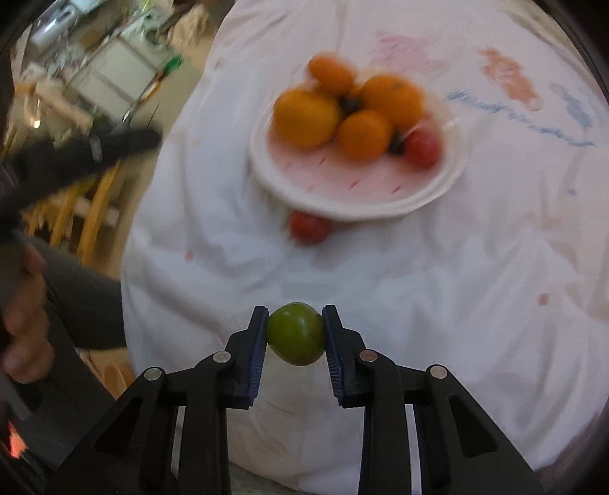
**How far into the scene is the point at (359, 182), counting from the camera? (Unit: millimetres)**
Roughly 189 mm from the viewpoint.

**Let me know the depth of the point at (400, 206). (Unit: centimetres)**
It's about 15.0 cm away.

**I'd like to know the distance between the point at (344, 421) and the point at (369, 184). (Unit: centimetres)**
Around 18.2 cm.

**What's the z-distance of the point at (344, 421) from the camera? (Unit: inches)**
It's about 4.9 in away.

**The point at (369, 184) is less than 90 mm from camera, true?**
nope

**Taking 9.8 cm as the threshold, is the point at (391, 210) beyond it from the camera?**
yep

